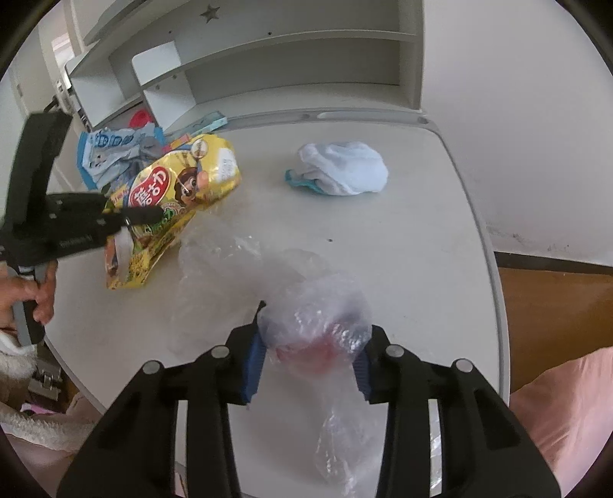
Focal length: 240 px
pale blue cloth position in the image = column 345, row 169
